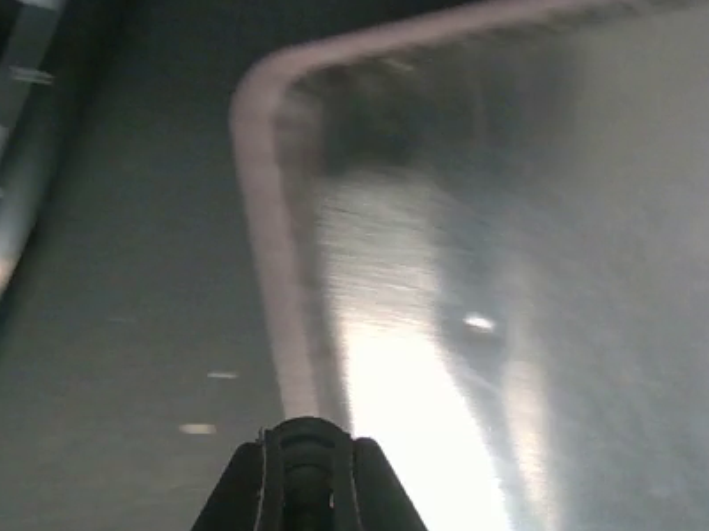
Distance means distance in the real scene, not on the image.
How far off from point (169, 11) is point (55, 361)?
0.330 feet

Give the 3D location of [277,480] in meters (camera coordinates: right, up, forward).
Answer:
(-0.009, -0.025, 0.080)

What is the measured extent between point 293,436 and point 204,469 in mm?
101

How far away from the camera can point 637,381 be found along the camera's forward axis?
17.5 cm

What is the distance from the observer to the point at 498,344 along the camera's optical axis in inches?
6.94

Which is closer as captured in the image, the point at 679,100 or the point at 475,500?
the point at 679,100

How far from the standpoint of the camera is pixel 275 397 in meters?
0.185

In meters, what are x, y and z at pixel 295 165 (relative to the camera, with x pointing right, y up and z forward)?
(-0.015, 0.025, 0.173)

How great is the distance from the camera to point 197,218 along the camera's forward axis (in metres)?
0.178

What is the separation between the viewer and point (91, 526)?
0.197 meters

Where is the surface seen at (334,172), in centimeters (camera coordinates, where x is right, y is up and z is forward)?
(-0.5, 2.3, 17.2)

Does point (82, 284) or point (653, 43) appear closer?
point (653, 43)

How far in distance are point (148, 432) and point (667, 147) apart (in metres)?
0.150

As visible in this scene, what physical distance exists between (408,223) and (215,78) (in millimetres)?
61

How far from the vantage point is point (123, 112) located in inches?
6.85

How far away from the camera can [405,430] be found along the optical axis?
0.598 ft

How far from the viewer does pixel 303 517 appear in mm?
90

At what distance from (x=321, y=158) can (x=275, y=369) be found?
0.056 metres

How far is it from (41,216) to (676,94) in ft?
0.524

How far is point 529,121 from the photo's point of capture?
166mm
